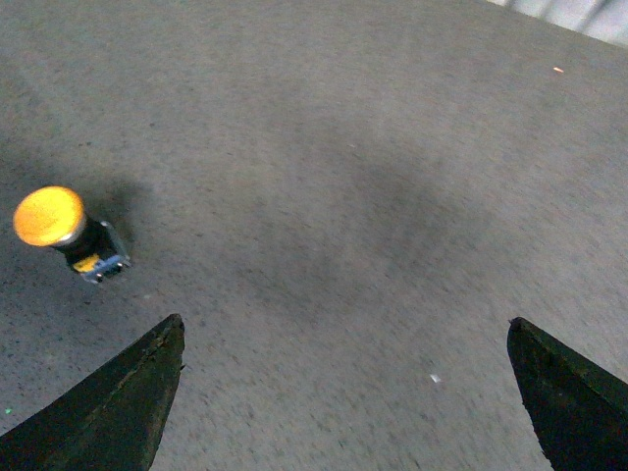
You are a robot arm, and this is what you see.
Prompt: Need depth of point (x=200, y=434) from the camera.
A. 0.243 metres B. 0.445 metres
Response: A.

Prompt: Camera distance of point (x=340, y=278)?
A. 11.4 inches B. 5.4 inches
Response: A.

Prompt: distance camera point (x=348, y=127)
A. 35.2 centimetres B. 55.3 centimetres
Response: A.

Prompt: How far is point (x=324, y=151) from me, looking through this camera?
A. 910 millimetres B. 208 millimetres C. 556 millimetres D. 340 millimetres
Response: D.

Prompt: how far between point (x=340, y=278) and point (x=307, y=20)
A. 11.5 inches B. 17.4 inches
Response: A.

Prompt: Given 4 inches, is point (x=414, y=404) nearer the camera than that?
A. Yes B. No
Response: B.

